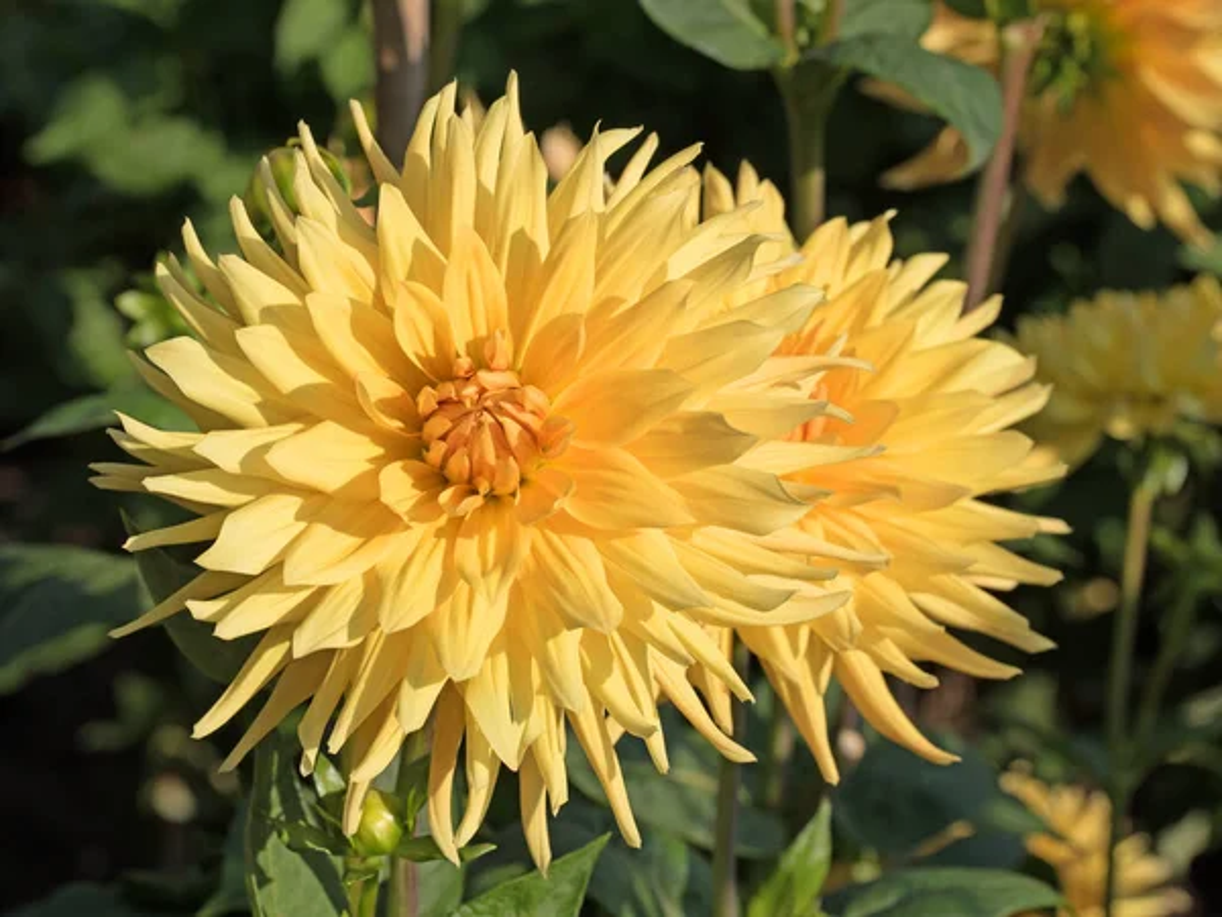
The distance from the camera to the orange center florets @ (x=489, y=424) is 19 inches.
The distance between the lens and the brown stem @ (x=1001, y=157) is 25 inches.
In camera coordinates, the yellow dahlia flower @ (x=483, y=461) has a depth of 18 inches.
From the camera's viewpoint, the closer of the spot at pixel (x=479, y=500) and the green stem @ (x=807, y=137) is the spot at pixel (x=479, y=500).
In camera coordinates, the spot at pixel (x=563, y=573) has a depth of 18 inches.
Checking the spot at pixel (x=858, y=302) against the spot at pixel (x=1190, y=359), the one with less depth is the spot at pixel (x=858, y=302).
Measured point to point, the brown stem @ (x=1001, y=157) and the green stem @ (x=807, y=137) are 3 inches apart.
